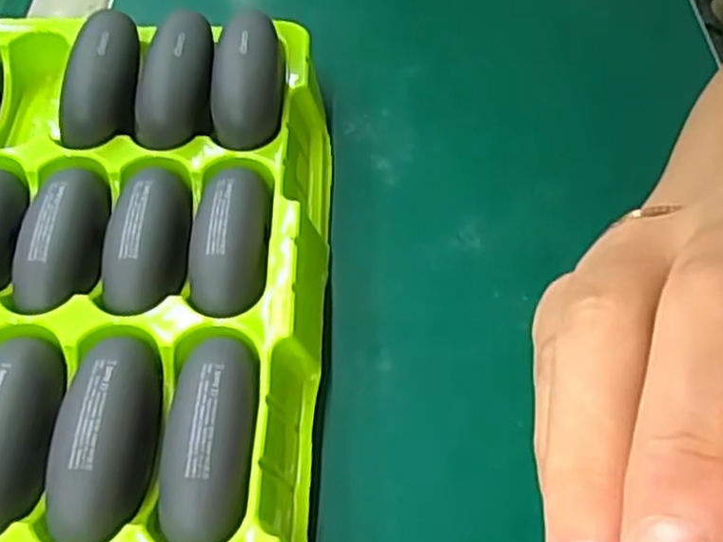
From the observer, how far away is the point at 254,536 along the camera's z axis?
20.2cm

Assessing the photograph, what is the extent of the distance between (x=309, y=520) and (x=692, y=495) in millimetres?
143

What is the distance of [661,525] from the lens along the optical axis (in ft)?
0.361

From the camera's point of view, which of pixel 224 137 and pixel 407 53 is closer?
pixel 224 137

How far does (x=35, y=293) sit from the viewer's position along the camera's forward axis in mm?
250

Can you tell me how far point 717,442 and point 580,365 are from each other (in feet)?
0.089

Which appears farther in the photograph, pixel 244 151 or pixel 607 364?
pixel 244 151

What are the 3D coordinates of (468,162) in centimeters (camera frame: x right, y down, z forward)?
(4.7, -4.8, 33.3)

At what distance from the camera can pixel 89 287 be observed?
25.8cm

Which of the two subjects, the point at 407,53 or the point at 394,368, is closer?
the point at 394,368

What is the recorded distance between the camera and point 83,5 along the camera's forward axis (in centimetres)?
38.2

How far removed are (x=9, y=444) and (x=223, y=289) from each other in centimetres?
7.9

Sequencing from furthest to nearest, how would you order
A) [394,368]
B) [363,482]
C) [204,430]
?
1. [394,368]
2. [363,482]
3. [204,430]

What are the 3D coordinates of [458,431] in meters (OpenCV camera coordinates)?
(0.032, 0.053, 0.254)

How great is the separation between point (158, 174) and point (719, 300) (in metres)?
0.212

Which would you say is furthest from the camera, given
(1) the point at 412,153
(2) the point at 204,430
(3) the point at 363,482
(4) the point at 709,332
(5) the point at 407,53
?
(5) the point at 407,53

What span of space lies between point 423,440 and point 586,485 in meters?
0.130

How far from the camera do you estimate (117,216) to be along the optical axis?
0.266 meters

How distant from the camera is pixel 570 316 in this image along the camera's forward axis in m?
0.139

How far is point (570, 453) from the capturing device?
127 millimetres

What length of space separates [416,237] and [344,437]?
92mm

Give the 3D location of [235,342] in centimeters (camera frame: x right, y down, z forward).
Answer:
(-4.1, 2.3, 24.3)

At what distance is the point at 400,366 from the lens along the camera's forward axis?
0.268 m
